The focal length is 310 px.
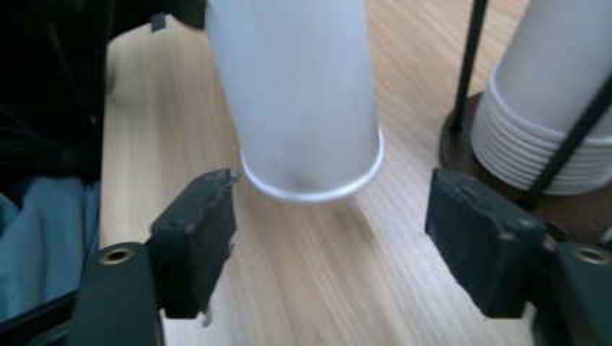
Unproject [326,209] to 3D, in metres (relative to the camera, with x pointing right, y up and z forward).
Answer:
(0.015, -0.023, 0.206)

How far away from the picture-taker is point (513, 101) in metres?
0.147

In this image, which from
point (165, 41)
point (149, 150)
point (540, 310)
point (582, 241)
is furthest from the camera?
point (165, 41)

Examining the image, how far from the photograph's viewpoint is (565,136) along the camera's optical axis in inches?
5.34

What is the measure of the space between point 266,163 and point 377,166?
5.2 centimetres

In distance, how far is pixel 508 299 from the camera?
7.0cm

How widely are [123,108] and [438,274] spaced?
0.325m

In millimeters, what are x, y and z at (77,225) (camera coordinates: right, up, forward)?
(-164, -37, 225)

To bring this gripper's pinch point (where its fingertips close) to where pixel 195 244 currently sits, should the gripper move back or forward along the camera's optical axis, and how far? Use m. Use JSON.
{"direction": "back", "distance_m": 0.043}

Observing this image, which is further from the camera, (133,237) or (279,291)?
(133,237)

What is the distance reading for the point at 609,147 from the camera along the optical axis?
0.133 metres

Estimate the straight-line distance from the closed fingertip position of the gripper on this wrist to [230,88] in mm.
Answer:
59

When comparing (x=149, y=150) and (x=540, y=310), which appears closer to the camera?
(x=540, y=310)

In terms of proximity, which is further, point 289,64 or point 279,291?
point 279,291

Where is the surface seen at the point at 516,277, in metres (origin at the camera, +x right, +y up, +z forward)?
(0.047, -0.023, 0.068)

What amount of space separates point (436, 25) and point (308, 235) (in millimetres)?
237

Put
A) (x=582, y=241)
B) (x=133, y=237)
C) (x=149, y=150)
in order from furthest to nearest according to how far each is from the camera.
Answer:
(x=149, y=150) → (x=133, y=237) → (x=582, y=241)

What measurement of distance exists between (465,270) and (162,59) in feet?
1.255

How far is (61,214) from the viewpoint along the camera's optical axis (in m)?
0.228

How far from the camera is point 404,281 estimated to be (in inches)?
6.71

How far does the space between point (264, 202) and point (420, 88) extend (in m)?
0.153

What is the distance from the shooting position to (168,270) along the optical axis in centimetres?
6.9

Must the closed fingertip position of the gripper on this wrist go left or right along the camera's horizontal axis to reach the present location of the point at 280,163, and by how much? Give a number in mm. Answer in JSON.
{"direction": "left", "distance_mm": 19}

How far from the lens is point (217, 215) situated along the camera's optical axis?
0.082 m

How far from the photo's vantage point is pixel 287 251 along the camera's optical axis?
0.195 meters

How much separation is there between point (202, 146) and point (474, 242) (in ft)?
0.759

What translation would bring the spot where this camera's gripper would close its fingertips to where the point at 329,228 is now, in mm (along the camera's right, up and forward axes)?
(7, -26, 85)
